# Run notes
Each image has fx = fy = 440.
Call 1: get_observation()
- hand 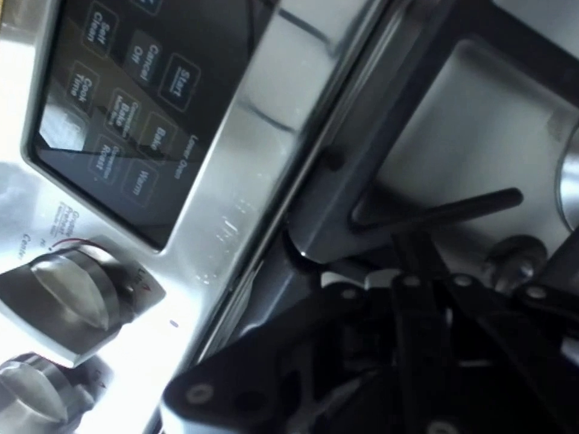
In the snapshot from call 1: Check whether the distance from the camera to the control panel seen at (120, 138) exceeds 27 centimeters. nope
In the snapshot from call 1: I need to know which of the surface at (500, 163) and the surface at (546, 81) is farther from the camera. the surface at (500, 163)
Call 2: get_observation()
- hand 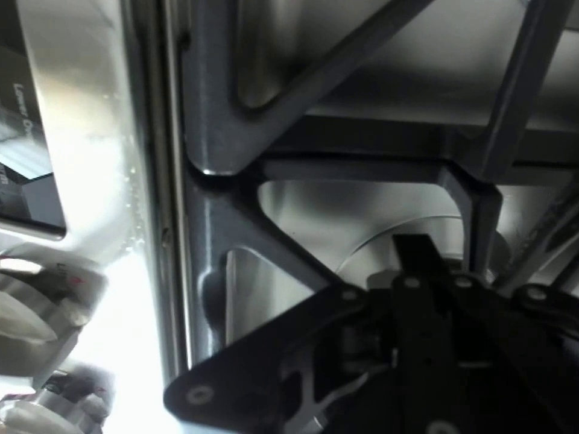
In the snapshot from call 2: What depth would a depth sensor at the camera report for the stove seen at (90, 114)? 14.3 centimeters
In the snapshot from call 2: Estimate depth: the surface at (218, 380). 9.1 centimeters
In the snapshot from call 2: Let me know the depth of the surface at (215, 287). 17.4 centimeters
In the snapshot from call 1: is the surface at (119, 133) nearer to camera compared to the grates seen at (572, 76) nope
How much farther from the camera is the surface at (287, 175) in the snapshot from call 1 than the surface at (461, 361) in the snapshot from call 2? 7.8 centimeters
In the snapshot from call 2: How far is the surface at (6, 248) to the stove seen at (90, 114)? 7.9 centimeters
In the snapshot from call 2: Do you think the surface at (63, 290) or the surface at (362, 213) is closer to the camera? the surface at (63, 290)
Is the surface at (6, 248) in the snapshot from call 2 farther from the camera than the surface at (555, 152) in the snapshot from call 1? nope
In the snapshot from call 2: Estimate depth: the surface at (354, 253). 26.4 centimeters
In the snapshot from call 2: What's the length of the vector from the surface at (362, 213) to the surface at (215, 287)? 10.7 centimeters
